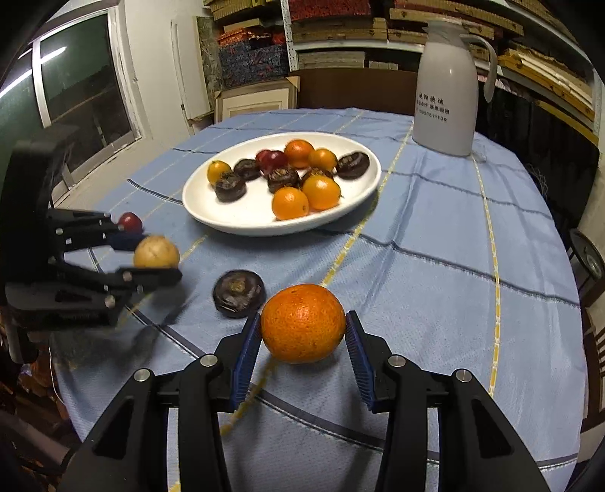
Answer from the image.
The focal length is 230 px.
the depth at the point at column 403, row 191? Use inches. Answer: 10.8in.
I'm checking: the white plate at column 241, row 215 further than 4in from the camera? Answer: Yes.
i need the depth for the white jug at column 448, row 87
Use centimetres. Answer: 27.8cm.
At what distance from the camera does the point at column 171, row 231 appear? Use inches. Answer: 10.6in.
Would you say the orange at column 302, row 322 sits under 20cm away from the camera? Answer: Yes.
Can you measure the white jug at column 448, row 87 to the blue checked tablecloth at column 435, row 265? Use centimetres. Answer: 35.8cm.
